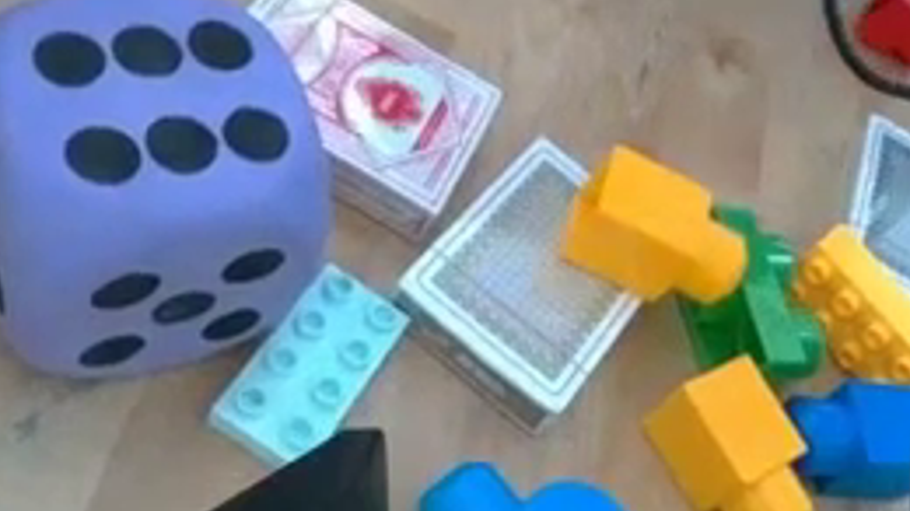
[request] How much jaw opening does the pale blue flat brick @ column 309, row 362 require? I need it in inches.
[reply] I'd estimate 1.2 in.
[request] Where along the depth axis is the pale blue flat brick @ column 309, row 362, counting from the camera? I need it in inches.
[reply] About 13.3 in from the camera.
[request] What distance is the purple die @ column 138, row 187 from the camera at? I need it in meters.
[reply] Close to 0.264 m.
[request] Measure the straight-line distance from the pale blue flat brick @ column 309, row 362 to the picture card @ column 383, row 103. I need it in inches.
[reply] 3.9 in
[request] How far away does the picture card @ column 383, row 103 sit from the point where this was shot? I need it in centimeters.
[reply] About 38.8 cm.
